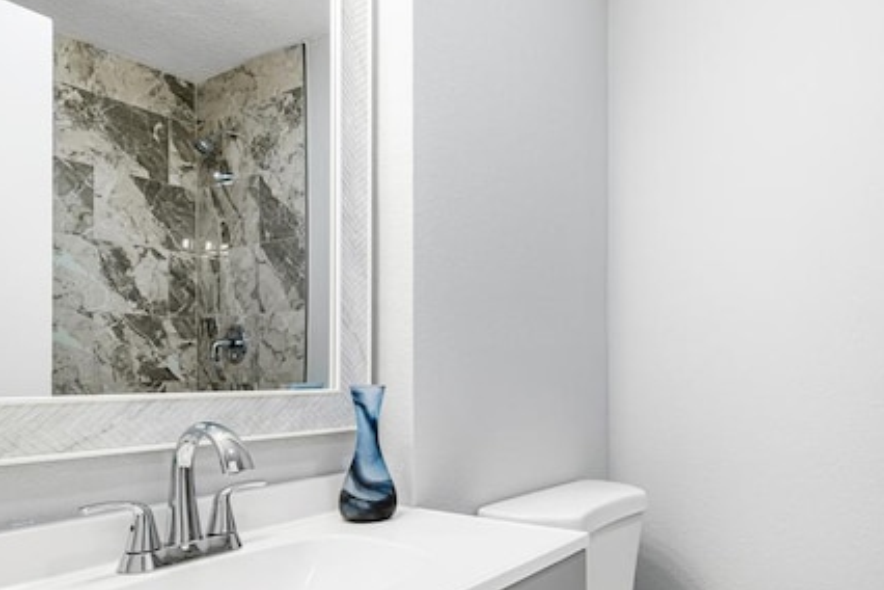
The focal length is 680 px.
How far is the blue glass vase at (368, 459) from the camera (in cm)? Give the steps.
Endpoints: (368, 384), (368, 523)
Actual span ≈ 22.0 cm
Apparent span = 523 - 384 = 139 px
Depth = focal length · actual span / apparent span = 680 · 22.0 / 139 = 107.6 cm
